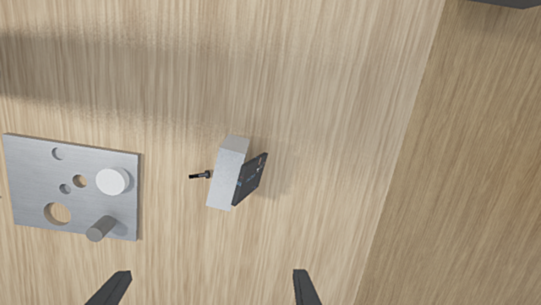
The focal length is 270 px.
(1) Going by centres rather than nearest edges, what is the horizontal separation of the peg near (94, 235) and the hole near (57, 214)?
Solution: 90 millimetres
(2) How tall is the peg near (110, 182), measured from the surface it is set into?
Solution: 16 millimetres
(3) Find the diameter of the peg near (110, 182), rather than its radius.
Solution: 47 millimetres
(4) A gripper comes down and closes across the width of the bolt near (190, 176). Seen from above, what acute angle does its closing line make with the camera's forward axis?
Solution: 9°
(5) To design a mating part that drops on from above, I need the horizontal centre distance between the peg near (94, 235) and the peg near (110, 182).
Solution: 89 millimetres
